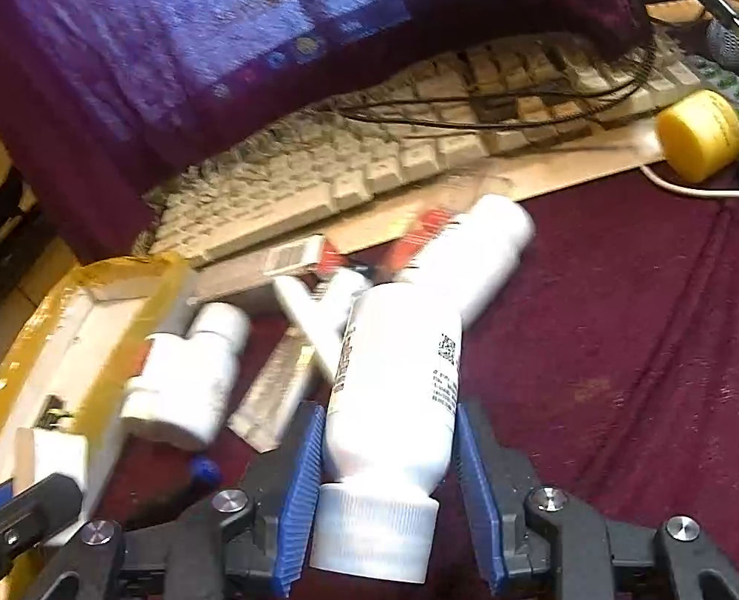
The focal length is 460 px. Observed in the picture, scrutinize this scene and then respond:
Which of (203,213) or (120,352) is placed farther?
(203,213)

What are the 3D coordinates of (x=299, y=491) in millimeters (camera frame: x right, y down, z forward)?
(-14, 39, 86)

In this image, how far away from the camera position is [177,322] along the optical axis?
0.934ft

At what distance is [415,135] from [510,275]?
0.418 ft

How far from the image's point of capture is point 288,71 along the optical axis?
314mm

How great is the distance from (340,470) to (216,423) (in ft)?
0.41

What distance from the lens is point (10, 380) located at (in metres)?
0.31

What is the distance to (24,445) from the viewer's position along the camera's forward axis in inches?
5.53

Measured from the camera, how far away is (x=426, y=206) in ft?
0.85

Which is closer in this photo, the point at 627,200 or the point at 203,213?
the point at 627,200

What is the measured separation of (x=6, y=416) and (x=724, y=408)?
481 millimetres

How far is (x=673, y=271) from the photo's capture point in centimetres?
15.3

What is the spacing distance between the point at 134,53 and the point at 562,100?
31.9cm

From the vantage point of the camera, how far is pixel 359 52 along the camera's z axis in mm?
304

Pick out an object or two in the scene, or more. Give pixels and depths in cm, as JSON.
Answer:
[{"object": "yellow cap", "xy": [702, 136], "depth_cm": 15.7}, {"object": "white bottle", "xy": [397, 393], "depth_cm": 10.6}]

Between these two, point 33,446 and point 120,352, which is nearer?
point 33,446

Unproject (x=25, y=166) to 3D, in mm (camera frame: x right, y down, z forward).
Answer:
(-324, -123, 324)

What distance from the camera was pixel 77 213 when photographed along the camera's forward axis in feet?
1.14
